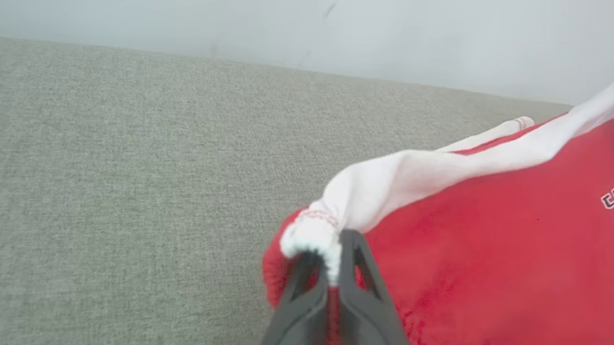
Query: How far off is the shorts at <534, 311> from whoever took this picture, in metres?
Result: About 0.160 m
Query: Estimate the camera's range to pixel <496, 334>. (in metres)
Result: About 0.148 m
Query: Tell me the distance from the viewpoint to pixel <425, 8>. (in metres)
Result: About 0.487 m
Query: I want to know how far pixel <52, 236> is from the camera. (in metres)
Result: About 0.154 m
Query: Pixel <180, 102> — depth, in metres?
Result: About 0.246 m
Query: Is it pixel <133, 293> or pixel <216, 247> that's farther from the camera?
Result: Pixel <216, 247>
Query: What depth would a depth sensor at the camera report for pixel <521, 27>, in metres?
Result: About 0.538 m
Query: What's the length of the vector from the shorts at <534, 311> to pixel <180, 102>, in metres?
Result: About 0.224 m
